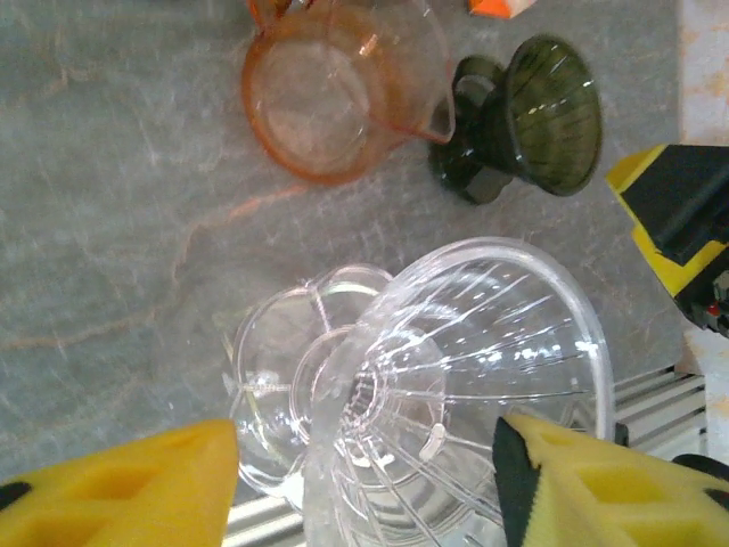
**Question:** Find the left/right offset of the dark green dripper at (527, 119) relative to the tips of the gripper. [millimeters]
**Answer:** 125 millimeters to the right

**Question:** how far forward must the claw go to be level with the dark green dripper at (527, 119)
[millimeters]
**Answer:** approx. 294 millimeters

